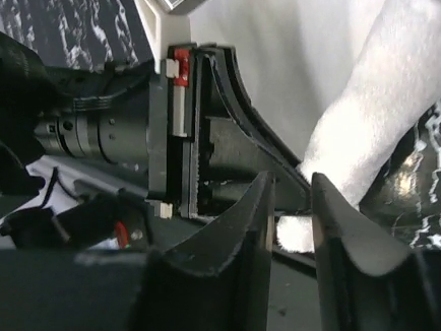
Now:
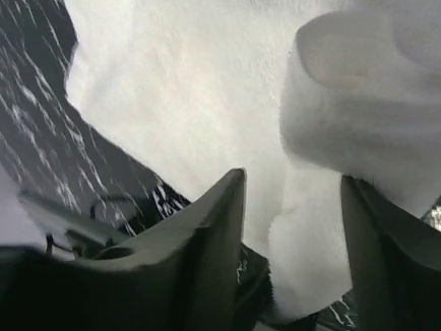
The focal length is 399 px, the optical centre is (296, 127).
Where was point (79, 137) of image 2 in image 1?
hidden
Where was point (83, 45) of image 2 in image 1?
out of view
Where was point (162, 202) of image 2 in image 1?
hidden
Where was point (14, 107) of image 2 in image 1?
[75, 46]
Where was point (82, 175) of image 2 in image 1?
hidden
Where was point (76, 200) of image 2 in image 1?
hidden
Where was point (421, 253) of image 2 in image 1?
on the gripper
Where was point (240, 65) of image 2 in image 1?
out of view
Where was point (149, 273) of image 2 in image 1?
on the gripper
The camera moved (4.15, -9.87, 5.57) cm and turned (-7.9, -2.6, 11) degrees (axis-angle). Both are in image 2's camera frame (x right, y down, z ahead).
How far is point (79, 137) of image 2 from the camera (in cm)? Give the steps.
Match in image 1: hidden, so can't triangulate
Estimated depth ≈ 38.9 cm
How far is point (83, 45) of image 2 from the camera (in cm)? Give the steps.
Match in image 1: out of view, so can't triangulate
Estimated depth ≈ 24.2 cm
